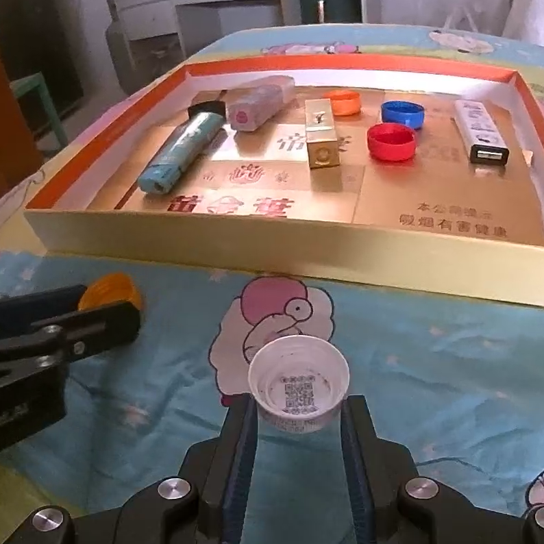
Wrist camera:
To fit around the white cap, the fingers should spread thirty millimetres.
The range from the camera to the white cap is one hundred thirty millimetres.
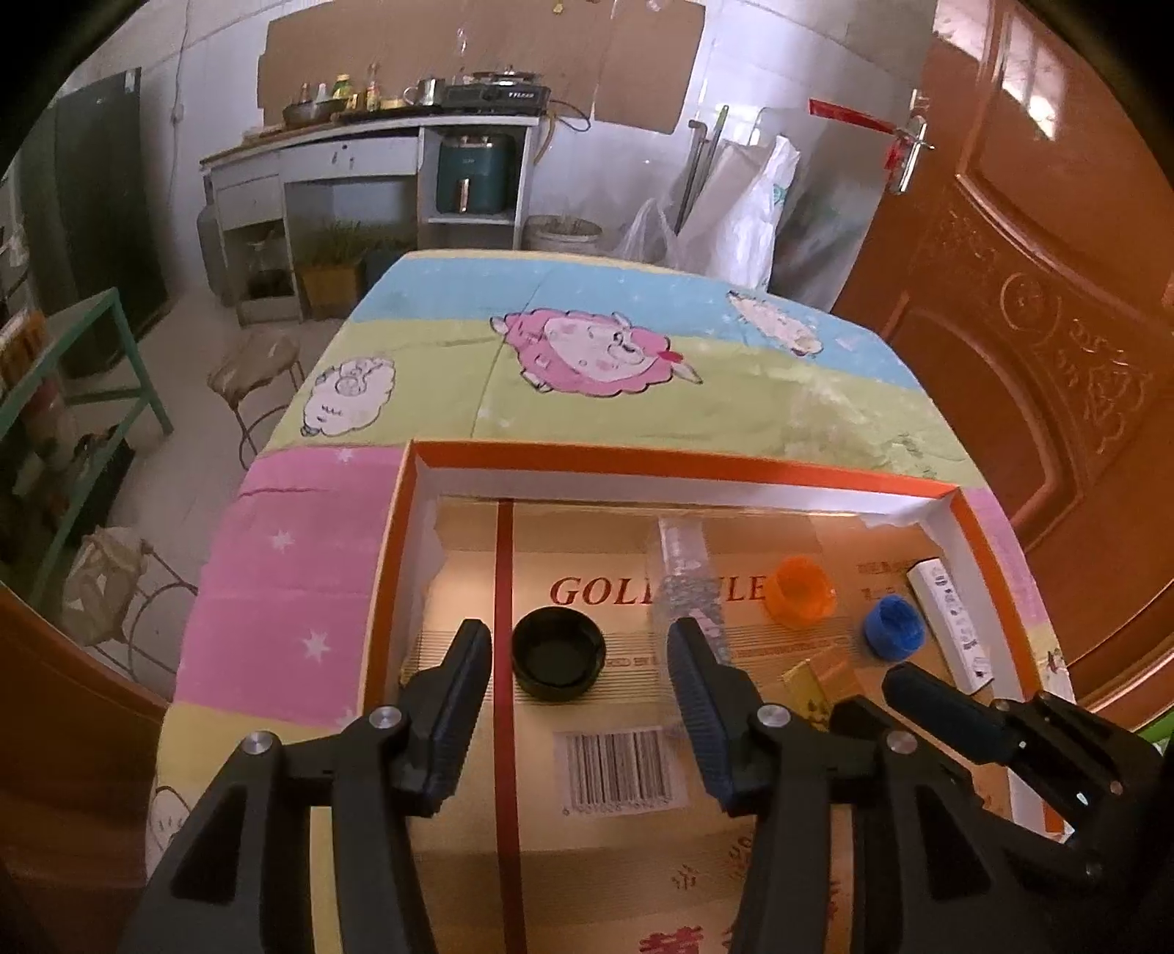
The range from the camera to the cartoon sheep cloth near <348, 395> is two hundred eighteen millimetres.
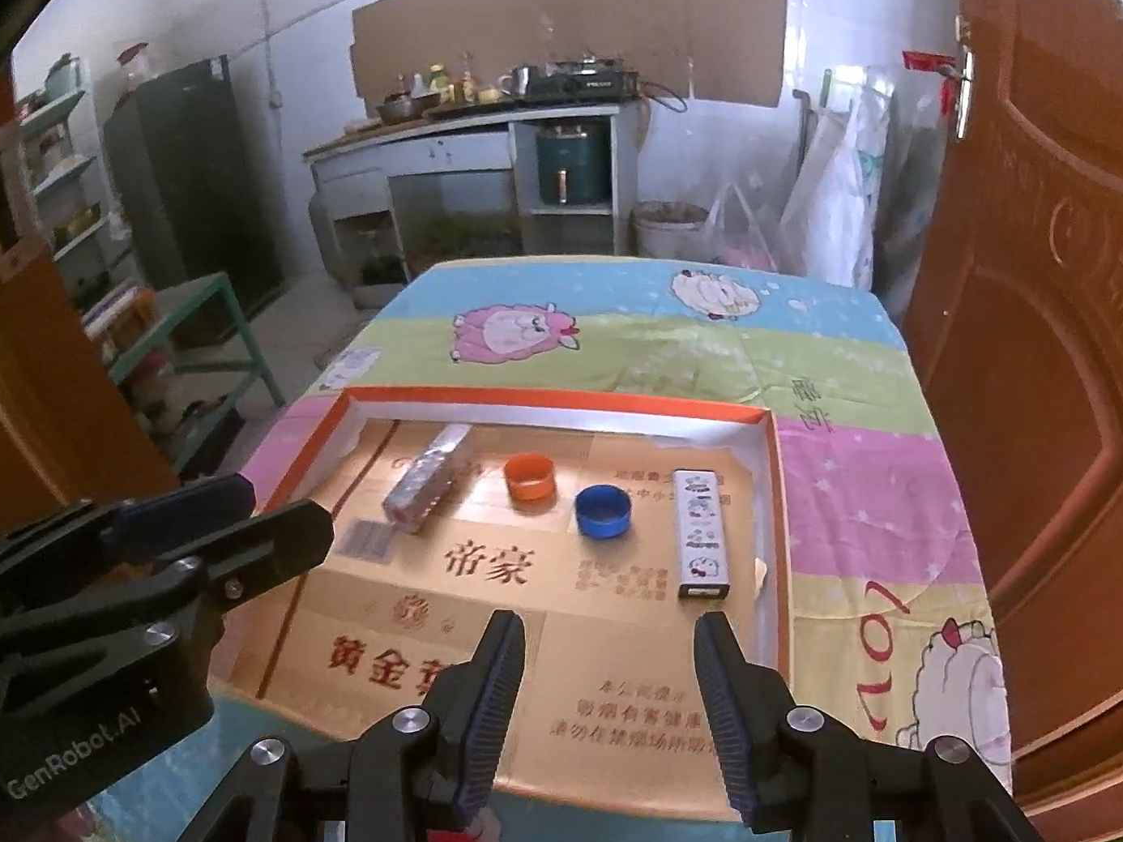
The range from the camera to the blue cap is two hundred seventy-four millimetres.
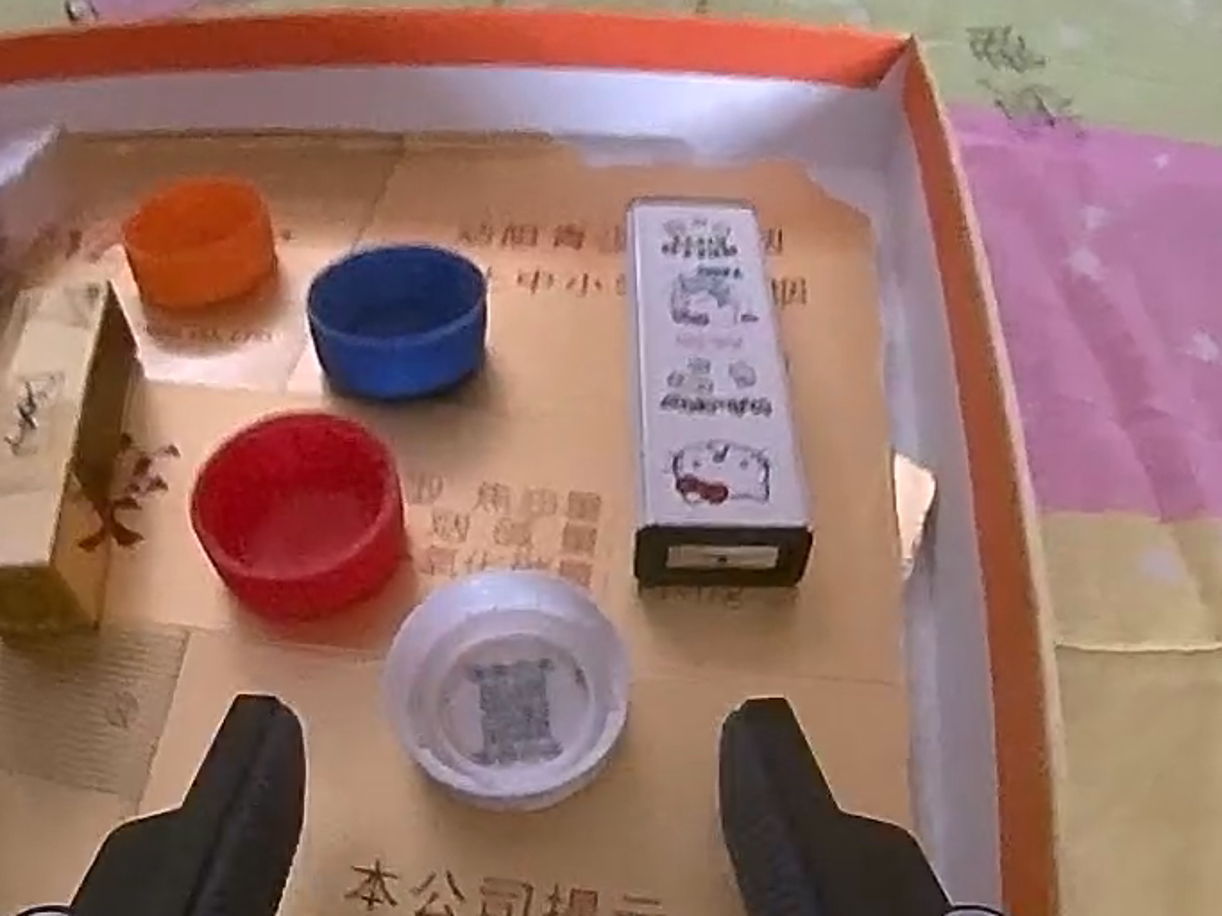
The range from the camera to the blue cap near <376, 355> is one hundred seventy-four millimetres.
